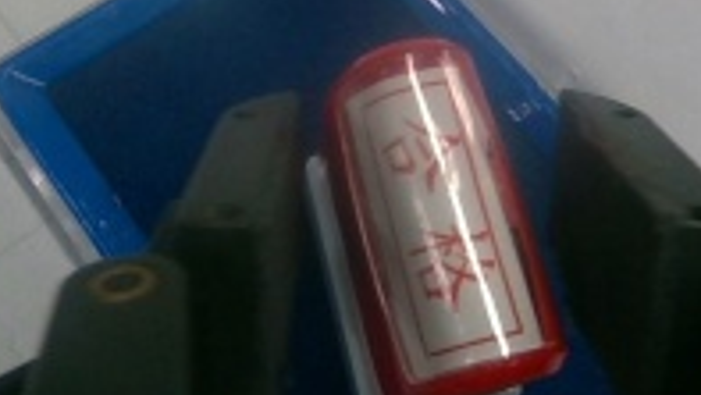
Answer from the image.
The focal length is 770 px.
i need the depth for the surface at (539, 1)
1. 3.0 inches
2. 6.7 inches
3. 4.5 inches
2
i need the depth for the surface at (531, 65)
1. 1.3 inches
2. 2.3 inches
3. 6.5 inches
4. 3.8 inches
3
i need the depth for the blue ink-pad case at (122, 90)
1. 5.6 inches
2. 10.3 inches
1
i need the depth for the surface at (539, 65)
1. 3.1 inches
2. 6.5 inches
2
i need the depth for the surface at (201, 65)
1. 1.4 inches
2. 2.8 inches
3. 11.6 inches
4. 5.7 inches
4
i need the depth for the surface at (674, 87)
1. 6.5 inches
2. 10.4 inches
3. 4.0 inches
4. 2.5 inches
1
